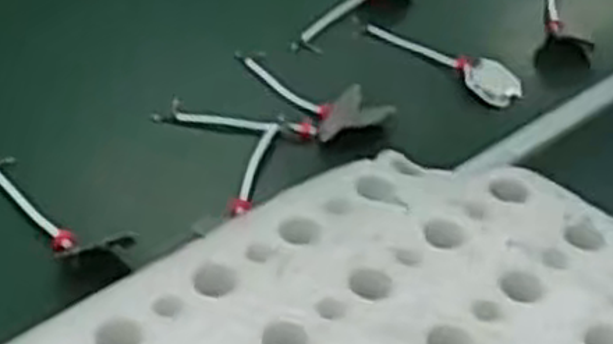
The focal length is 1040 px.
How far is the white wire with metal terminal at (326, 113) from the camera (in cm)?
85.3
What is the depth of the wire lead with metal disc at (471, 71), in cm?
91.2
